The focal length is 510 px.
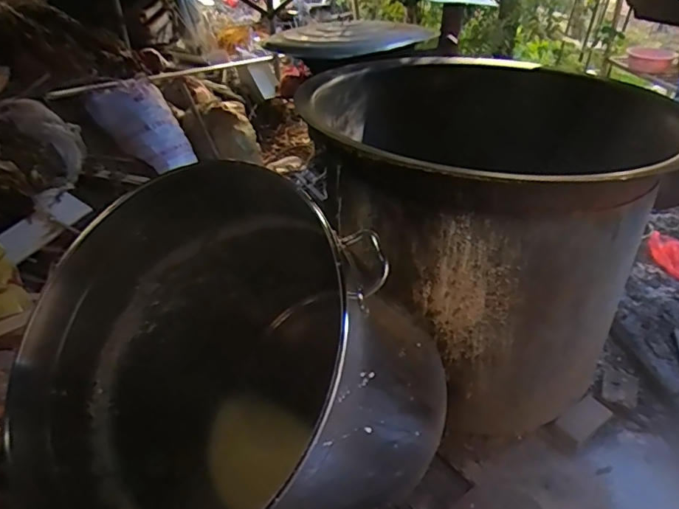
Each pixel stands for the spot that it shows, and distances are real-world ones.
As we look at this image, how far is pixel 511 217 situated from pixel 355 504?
75.3 cm

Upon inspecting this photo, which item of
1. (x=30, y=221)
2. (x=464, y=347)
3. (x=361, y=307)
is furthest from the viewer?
(x=30, y=221)

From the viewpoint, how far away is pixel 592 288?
4.451ft

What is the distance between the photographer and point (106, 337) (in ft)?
3.866

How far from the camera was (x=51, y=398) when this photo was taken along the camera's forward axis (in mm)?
1081

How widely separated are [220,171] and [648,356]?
1665 mm

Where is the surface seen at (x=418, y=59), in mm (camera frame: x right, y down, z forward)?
(318, -779, 2032)

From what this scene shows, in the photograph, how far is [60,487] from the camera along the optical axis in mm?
1011

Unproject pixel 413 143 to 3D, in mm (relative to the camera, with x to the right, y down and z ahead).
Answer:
(295, -439, 2014)

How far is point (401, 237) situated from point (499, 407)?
666mm

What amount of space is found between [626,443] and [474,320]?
29.82 inches

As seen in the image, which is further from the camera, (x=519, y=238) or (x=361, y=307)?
(x=519, y=238)

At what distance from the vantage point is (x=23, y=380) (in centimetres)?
103.4

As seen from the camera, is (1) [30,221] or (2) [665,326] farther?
(1) [30,221]

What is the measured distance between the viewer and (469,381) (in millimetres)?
1495

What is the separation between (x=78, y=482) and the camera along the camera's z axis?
102.0 centimetres

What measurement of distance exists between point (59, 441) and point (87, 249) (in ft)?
1.294

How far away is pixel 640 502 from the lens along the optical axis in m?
1.478

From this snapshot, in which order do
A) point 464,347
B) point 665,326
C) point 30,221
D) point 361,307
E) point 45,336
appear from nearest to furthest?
point 361,307
point 45,336
point 464,347
point 665,326
point 30,221

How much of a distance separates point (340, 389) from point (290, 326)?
882mm

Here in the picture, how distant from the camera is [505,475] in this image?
4.990 feet

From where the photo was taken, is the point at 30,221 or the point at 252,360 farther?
the point at 30,221

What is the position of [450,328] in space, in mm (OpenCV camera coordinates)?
(309, 206, 1410)
